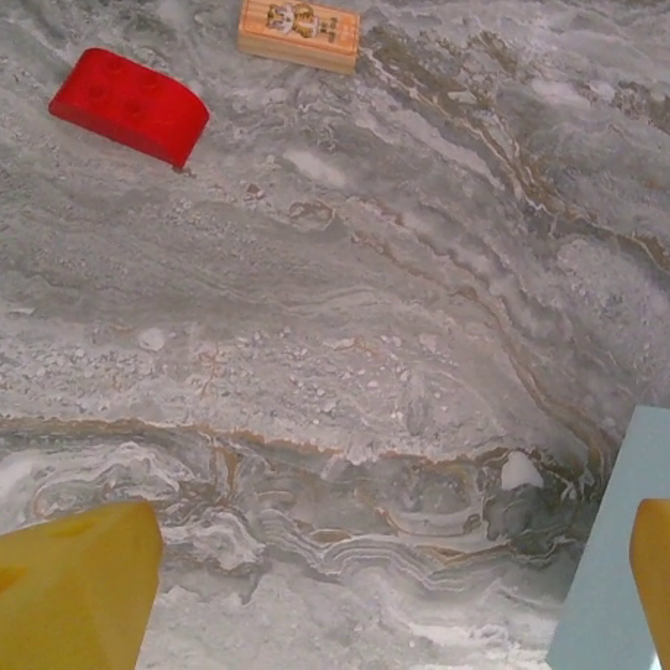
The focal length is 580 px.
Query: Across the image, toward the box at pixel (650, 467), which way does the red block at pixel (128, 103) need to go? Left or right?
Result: right
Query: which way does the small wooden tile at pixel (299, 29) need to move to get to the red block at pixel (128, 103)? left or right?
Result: left
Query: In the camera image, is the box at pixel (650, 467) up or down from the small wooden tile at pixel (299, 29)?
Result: down
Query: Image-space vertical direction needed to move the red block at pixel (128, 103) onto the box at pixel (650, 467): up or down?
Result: down
